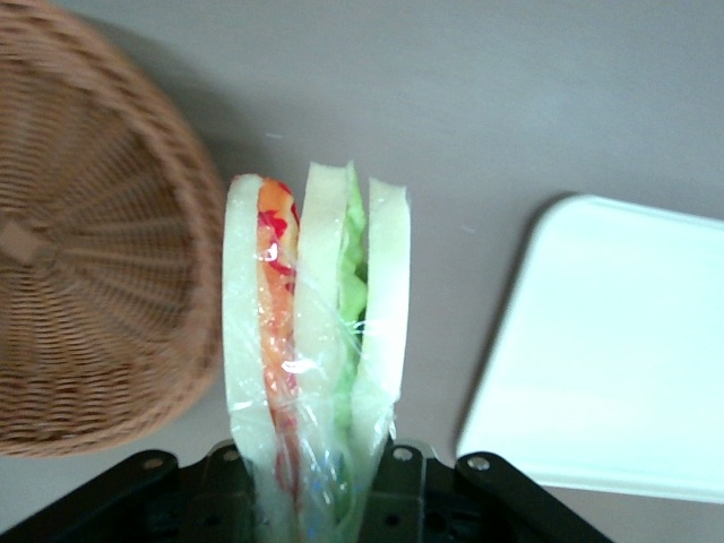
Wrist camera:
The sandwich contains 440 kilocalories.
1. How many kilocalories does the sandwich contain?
The sandwich contains 440 kilocalories.
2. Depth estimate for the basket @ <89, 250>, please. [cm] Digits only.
28.7
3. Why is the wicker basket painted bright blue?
The wicker basket isn't blue; it is brown.
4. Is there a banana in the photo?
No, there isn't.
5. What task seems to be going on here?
A gripper seems to be picking up or moving a wrapped sandwich near a basket and a pale tray-like object.
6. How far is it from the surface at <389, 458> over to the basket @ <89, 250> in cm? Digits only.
26.3
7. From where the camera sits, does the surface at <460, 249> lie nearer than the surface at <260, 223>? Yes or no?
No
